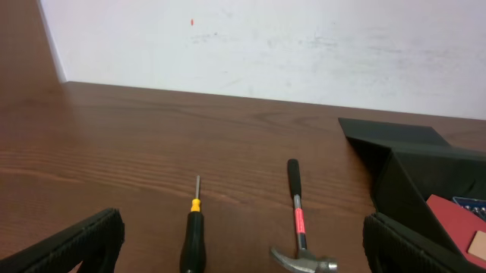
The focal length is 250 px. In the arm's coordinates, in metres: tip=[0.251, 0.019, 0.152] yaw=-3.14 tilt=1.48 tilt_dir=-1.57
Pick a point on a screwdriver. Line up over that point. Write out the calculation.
Screwdriver: pixel (193, 255)
Where the gripper would land: below the image
Gap right in the image ~ -0.043 m
Gap up in the image ~ 0.082 m
Image right, in the arm's axes = (cos(yaw), sin(yaw)) = (cos(-3.14), sin(-3.14)) = (-1.000, -0.002)
Image up, in the arm's axes = (-sin(yaw), cos(yaw)) = (0.002, -1.000)
Move = gap right * image right + gap up * image up = -0.043 * (-1.000, -0.002) + 0.082 * (0.002, -1.000) = (0.043, -0.082) m
Target = tip + move = (0.251, 0.019) + (0.043, -0.082) = (0.294, -0.063) m
Length of the move = sqrt(0.043**2 + (-0.082)**2) = 0.093 m
Lined up before moving (within 0.02 m)? 0.093 >= 0.02, so no
